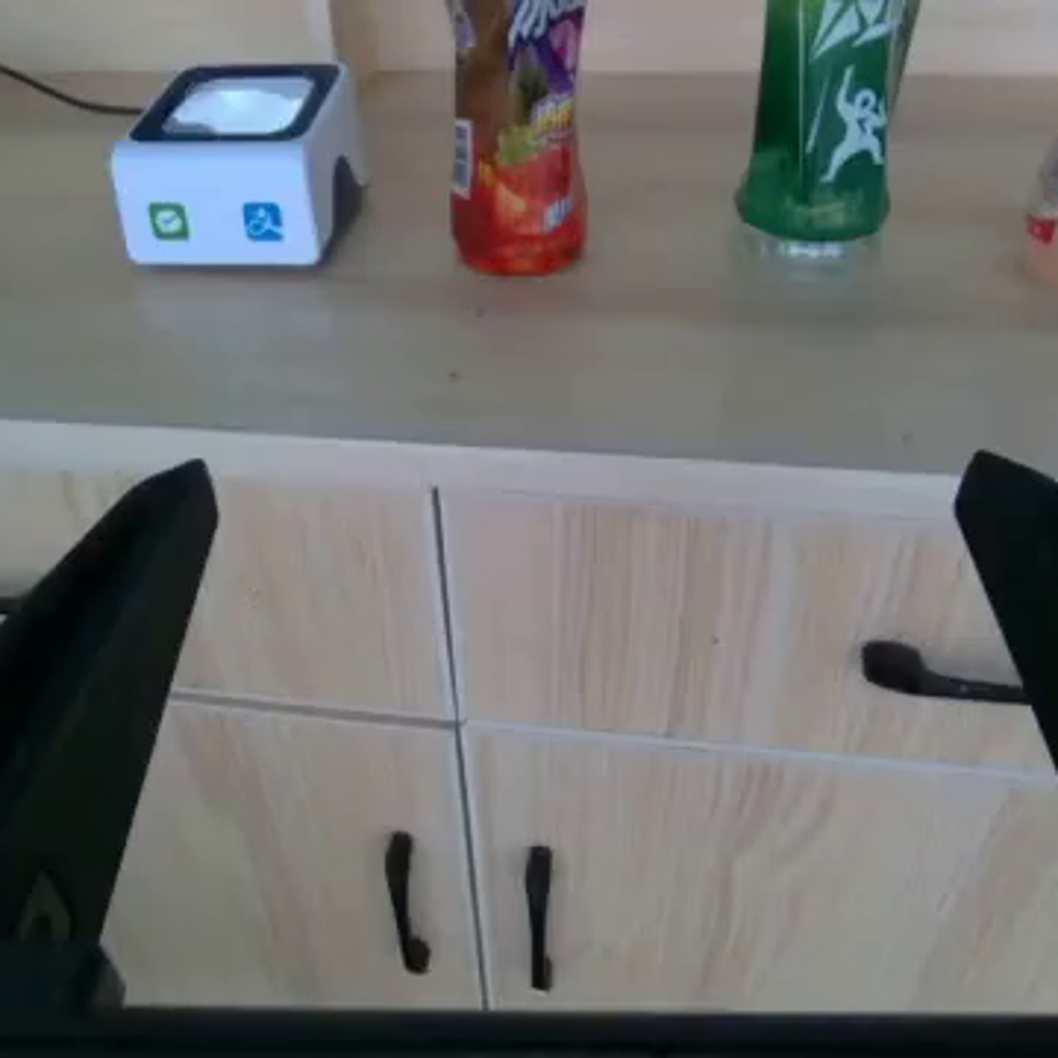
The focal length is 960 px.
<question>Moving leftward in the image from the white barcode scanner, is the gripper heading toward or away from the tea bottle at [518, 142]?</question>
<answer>away from</answer>
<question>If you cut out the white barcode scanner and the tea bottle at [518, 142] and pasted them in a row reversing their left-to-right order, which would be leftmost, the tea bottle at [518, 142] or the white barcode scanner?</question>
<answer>the tea bottle</answer>
